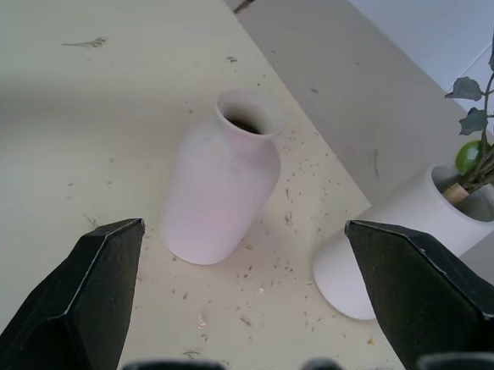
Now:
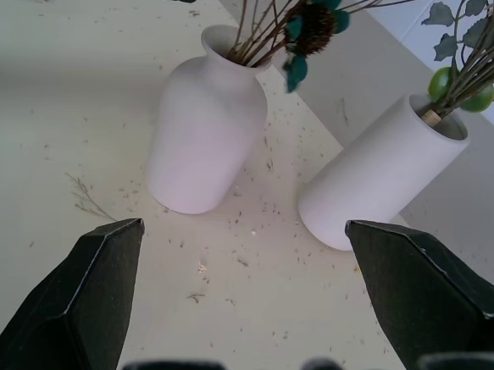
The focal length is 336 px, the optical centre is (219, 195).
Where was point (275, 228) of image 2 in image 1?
[286, 286]
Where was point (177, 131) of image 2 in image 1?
[187, 187]
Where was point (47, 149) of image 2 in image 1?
[69, 188]
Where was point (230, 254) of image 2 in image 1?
[233, 310]
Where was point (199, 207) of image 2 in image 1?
[207, 259]
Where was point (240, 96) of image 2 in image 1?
[248, 160]
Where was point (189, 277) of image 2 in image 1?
[187, 331]
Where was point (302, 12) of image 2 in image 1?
moved
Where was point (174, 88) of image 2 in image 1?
[186, 146]
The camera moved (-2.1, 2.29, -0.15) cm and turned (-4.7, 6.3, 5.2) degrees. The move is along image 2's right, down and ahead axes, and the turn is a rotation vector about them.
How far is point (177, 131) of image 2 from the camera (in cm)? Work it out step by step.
Same point in image 1: (187, 187)
Lens distortion: small
Corrected for the turn = (187, 187) rotated by (4.7, -6.3, -5.2) degrees = (147, 164)
Disparity in y = 164 - 131 = 33 px
Pixels from centre = 164 - 195 = -31 px
Depth = (focal length * move down - pixels from centre * move ahead) / disparity = (336 * 2.29 - (-31) * (-0.15)) / 33 = (769.44 - 4.65) / 33 = 764.79 / 33 = 23.2 cm
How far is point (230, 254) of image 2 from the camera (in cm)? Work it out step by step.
Same point in image 1: (233, 310)
Lens distortion: small
Corrected for the turn = (233, 310) rotated by (4.7, -6.3, -5.2) degrees = (205, 280)
Disparity in y = 280 - 254 = 26 px
Pixels from centre = 280 - 195 = 85 px
Depth = (focal length * move down - pixels from centre * move ahead) / disparity = (336 * 2.29 - 85 * (-0.15)) / 26 = (769.44 - (-12.75)) / 26 = 782.19 / 26 = 30.1 cm
